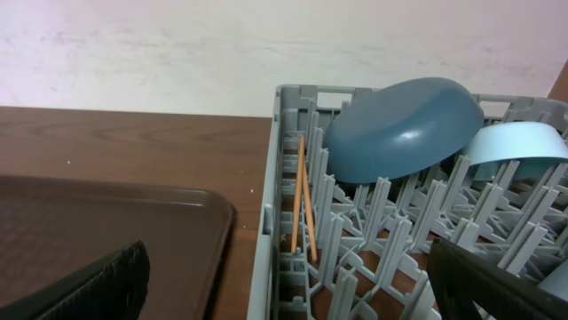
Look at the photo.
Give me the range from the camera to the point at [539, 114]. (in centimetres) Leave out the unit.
48.7
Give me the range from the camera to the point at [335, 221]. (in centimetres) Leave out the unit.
22.5
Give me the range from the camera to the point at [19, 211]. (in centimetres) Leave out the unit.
34.0
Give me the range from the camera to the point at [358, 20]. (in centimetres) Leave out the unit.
51.5
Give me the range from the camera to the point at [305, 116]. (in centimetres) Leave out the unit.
51.0
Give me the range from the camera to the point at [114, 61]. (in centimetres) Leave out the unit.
55.9
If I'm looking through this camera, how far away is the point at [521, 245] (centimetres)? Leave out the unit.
23.8
